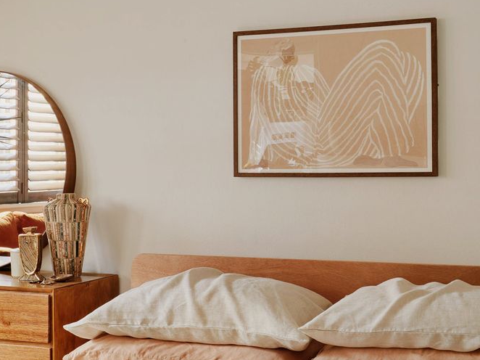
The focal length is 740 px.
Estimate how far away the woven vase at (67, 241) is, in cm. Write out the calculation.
Edge pixels: (68, 193), (61, 274)
Actual size ≈ 31.0 cm
Size in the image = sqrt((68 - 61)^2 + (274 - 193)^2) = 81 px
Depth = focal length * actual size / size in the image = 740 * 31.0 / 81 = 283.2 cm
